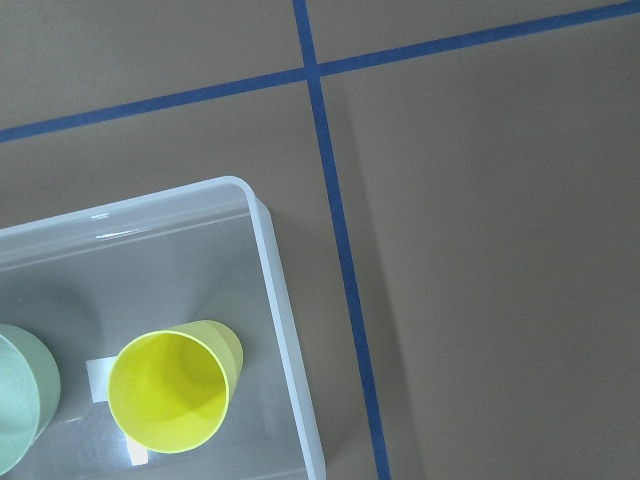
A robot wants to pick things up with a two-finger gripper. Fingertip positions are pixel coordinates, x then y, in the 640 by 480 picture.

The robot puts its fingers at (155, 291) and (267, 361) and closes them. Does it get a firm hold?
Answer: No

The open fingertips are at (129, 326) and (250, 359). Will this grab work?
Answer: Yes

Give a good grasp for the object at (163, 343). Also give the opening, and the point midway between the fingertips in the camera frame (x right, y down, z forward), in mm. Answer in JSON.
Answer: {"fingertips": [[158, 317], [239, 408]], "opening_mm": 90, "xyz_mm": [-90, 89, 344]}

